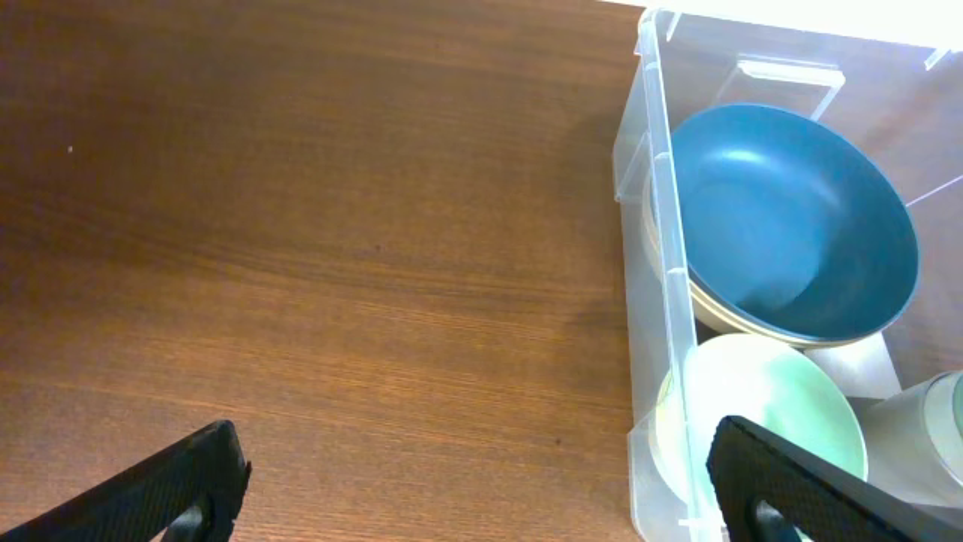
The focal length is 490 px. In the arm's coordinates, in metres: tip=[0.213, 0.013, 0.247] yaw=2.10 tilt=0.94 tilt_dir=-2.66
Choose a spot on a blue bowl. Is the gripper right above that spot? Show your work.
Blue bowl: pixel (801, 235)
Going straight down, the gripper lands at: (453, 503)
Offset right in the picture ≈ 0.289 m
Offset up in the picture ≈ 0.207 m
Picture right, in the arm's axes = (cos(yaw), sin(yaw)) = (cos(2.10), sin(2.10)) = (-0.505, 0.863)
Picture up, in the arm's axes = (-sin(yaw), cos(yaw)) = (-0.863, -0.505)
Move = offset right * picture right + offset up * picture up = 0.289 * (-0.505, 0.863) + 0.207 * (-0.863, -0.505) = (-0.325, 0.145) m
New position = tip + move = (0.213, 0.013) + (-0.325, 0.145) = (-0.112, 0.158) m
Distance to move = sqrt((-0.325)^2 + 0.145^2) = 0.356 m
Lined up (within 0.02 m)? 0.356 >= 0.02, so no
